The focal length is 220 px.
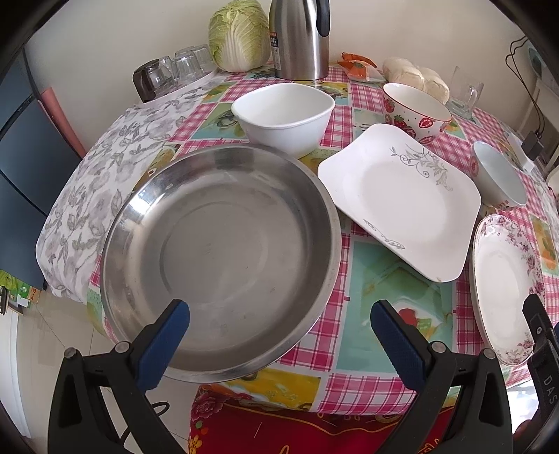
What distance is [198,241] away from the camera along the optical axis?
207 millimetres

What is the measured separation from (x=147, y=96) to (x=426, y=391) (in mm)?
662

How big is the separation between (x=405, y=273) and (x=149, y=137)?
17.99 inches

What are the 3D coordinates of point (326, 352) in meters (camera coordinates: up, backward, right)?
(-0.088, -0.149, 0.037)

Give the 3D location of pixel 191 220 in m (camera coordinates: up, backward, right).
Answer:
(0.022, -0.220, -0.095)

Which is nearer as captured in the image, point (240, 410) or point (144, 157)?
point (240, 410)

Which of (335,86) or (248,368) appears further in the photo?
(335,86)

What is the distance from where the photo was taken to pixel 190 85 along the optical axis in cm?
40.2

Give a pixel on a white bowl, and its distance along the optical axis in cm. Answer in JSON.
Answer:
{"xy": [283, 117], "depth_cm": 27.3}

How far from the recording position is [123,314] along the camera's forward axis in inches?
6.01

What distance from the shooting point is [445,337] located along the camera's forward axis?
13.7 cm

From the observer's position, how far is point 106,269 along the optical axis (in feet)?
0.547

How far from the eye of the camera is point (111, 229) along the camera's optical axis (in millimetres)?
187

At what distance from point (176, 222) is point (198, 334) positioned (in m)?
0.124

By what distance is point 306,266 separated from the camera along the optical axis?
0.179m

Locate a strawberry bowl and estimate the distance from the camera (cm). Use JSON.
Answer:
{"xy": [416, 112], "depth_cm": 19.4}

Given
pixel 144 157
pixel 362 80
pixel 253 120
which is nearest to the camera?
pixel 253 120

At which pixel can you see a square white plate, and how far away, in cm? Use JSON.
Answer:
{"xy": [402, 199], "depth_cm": 20.3}

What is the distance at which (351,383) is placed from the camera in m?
0.135

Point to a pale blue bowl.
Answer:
(500,180)

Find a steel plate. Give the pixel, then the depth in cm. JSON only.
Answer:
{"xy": [220, 258], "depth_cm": 19.5}
